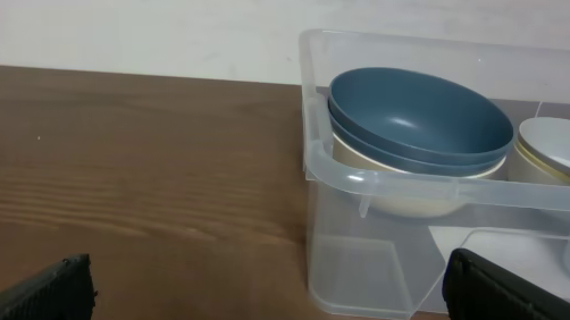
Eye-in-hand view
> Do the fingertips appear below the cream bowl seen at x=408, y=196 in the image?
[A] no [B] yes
[B]
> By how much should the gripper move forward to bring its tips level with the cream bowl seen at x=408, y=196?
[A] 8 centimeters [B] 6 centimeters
[A]
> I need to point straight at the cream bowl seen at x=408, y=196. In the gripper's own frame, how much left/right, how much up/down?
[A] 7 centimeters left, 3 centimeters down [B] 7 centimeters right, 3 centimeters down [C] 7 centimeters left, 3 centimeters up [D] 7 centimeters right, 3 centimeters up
[B]
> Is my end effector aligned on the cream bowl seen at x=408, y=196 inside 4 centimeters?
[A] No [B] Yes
[A]
